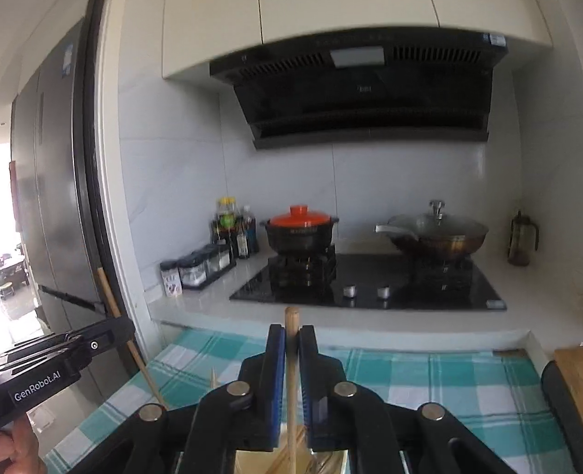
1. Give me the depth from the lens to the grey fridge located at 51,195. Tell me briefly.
Somewhere near 779 millimeters.
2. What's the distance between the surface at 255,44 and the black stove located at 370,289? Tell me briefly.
~775 millimeters
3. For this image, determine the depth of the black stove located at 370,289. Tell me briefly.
Close to 753 millimeters.
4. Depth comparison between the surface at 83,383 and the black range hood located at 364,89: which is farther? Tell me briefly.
The surface at 83,383, I'd say.
